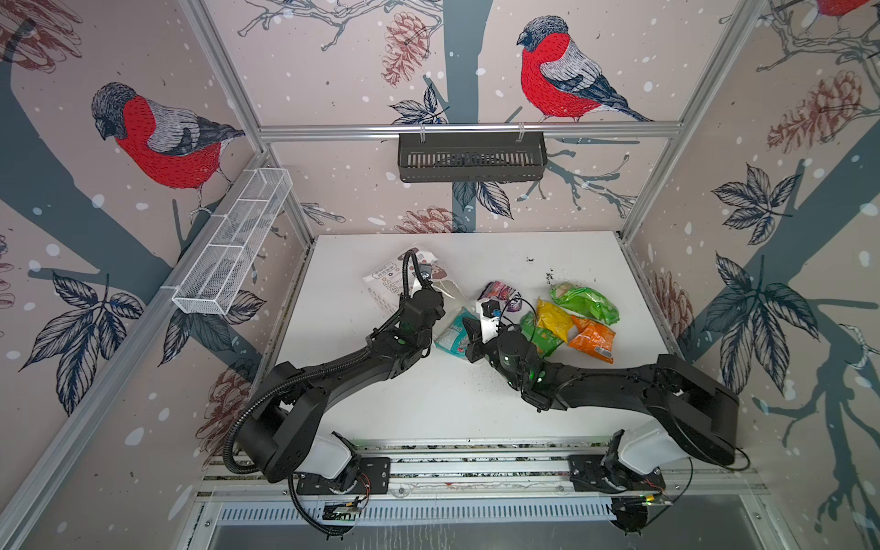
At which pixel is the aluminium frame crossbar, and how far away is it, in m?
(265, 129), 0.937 m
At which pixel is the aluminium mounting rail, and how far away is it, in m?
(453, 464), 0.774 m
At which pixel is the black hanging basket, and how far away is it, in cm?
(440, 160), 107.0 cm
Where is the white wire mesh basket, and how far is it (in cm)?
(236, 233), 81.1 cm
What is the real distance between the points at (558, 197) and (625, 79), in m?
0.389
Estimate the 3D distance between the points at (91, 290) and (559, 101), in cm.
106.7
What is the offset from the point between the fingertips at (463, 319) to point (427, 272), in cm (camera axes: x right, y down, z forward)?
-8.1, -11.6, -8.1
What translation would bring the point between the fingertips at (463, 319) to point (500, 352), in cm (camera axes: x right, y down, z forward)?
6.3, 3.0, -19.1
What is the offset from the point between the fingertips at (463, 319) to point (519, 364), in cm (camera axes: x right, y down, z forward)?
9.9, 5.3, -18.9
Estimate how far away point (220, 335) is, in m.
0.816
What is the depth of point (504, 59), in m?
0.842
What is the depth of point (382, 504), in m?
0.715
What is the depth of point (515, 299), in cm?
99.2
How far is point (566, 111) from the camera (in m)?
0.935
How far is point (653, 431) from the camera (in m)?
0.545
